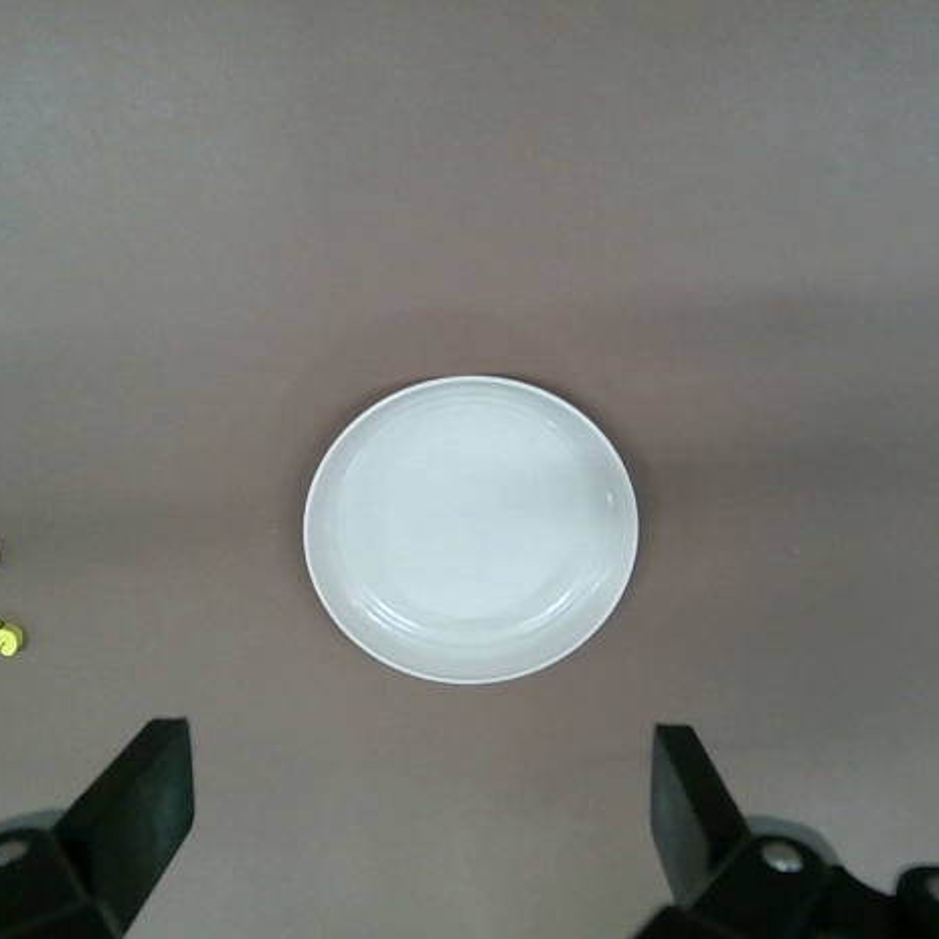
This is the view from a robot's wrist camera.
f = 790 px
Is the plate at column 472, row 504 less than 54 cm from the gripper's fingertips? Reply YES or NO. YES
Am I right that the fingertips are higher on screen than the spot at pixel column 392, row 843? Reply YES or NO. YES
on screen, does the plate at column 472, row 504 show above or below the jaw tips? above
